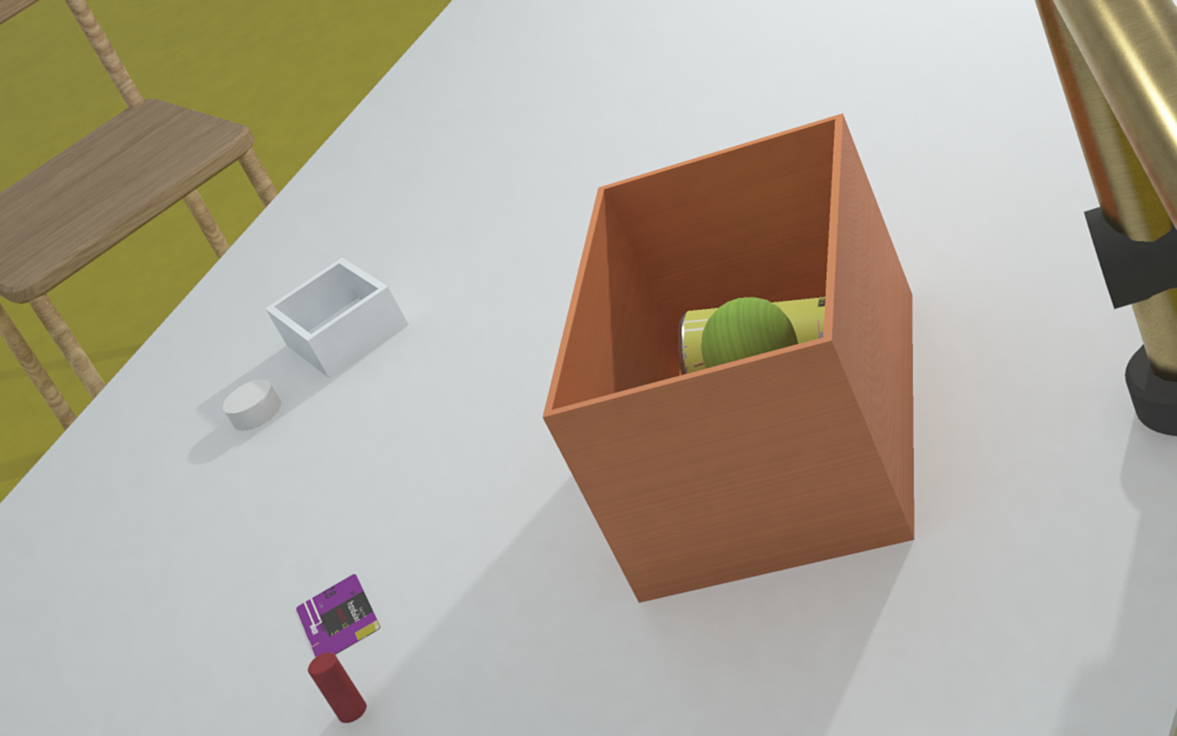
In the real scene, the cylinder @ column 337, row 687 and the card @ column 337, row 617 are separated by 0.13 metres, point to point.
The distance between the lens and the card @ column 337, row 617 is 1.53 metres.
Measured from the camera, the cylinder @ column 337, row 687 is 1.40 metres away.
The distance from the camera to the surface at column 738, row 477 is 1.32 metres.
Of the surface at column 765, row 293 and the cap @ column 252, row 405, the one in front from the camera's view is the surface at column 765, row 293.
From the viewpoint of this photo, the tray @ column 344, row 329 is 1.84 metres away.
